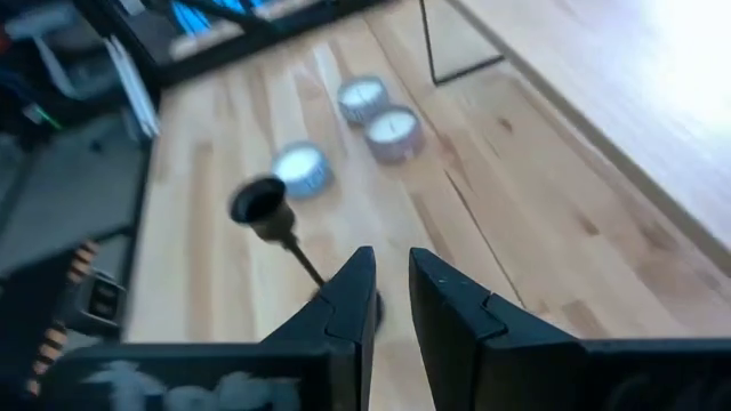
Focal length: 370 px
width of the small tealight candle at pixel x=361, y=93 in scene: 2 in.
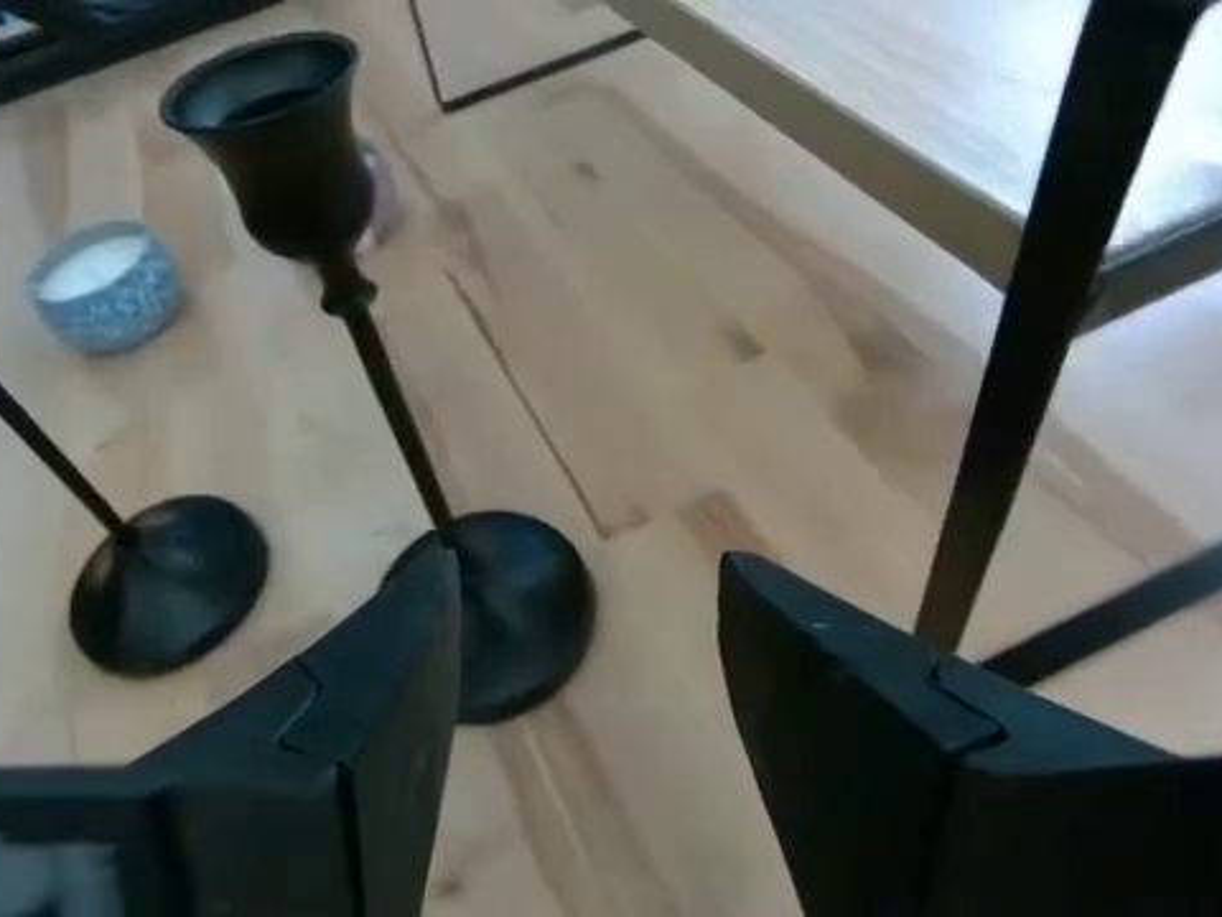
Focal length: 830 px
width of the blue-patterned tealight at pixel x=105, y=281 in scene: 2 in.
